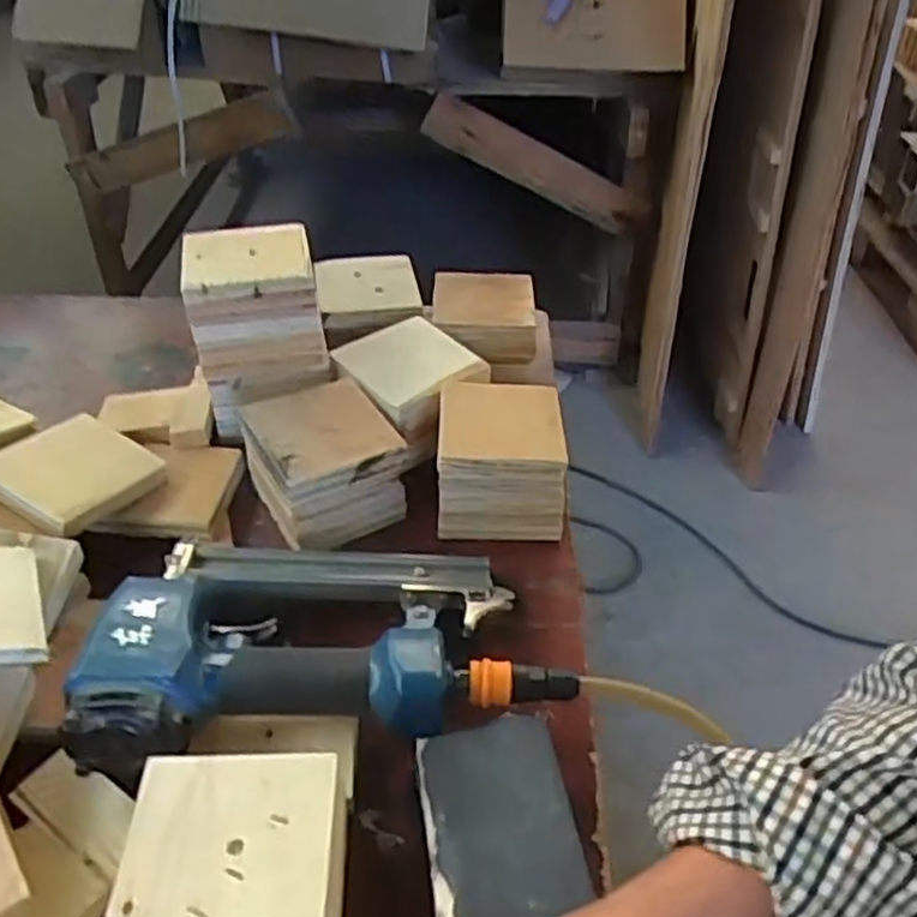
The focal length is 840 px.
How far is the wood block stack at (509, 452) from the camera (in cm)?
63.0
